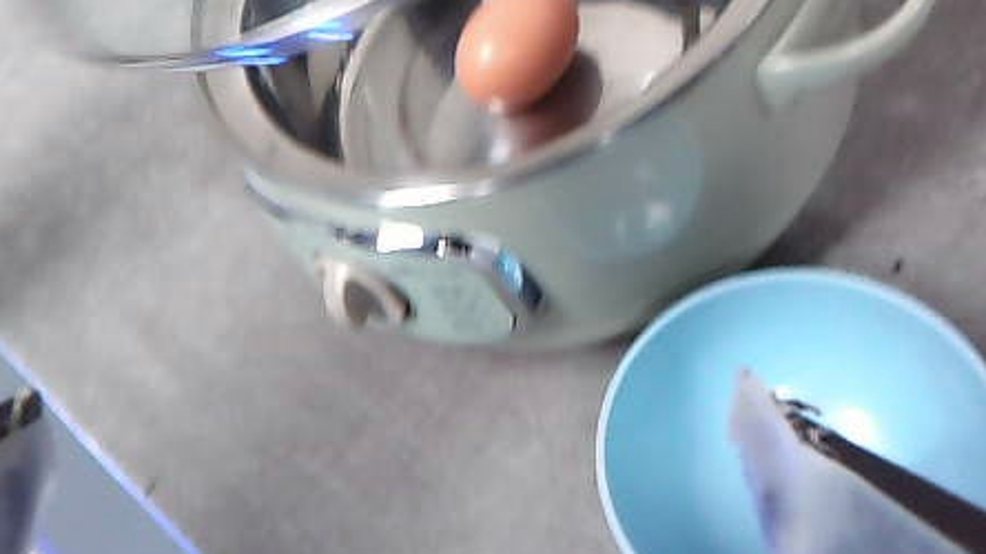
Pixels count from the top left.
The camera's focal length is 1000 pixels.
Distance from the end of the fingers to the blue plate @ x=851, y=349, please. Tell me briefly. Looks like 25.6 cm.
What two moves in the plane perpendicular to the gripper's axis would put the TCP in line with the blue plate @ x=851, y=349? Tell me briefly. You'd move 15.2 cm to the right and 8.9 cm down.
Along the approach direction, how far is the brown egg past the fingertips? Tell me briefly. Around 27.5 cm forward.
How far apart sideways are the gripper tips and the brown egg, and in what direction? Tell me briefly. Close to 4.5 cm to the right.
